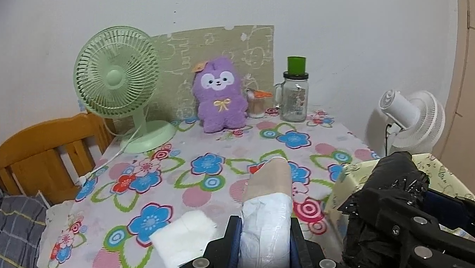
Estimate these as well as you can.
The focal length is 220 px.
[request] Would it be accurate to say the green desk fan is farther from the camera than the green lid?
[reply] no
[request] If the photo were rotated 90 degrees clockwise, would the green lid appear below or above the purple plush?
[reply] below
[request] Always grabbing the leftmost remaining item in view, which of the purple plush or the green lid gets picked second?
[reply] the green lid
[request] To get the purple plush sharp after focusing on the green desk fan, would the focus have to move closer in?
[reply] no
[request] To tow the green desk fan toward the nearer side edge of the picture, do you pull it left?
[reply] yes
